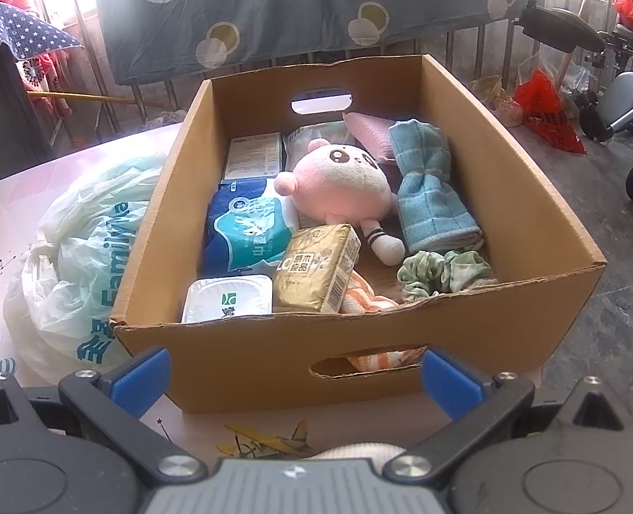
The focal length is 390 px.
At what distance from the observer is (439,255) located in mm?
327

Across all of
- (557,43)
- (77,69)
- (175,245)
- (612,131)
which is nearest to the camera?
(175,245)

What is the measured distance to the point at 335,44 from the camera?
4.518 feet

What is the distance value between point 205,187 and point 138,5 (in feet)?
4.169

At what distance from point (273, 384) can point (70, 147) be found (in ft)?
5.328

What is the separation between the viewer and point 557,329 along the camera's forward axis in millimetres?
229

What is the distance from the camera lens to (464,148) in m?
0.374

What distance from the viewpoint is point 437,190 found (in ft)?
1.200

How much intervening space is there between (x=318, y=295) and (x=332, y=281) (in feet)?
0.049

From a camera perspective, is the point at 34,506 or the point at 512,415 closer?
the point at 34,506

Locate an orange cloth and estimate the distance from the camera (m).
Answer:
(363, 295), 0.290 m

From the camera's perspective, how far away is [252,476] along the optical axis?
53mm

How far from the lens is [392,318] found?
199 millimetres

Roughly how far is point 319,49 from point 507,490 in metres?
1.583

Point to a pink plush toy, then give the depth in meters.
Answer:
[342, 179], 0.340 meters

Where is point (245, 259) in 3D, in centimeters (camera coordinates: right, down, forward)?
(-6.0, 0.2, 33.3)

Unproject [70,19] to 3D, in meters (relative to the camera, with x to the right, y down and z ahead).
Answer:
(-1.009, -0.997, 1.177)

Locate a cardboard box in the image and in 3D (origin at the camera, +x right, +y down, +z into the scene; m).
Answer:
(527,179), at (0.159, -0.058, 0.262)

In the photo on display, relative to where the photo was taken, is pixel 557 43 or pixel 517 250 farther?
pixel 557 43

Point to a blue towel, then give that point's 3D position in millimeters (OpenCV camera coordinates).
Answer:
[432,200], at (110, -54, 361)

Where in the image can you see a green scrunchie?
(443,274)

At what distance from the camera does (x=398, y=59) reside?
17.96 inches
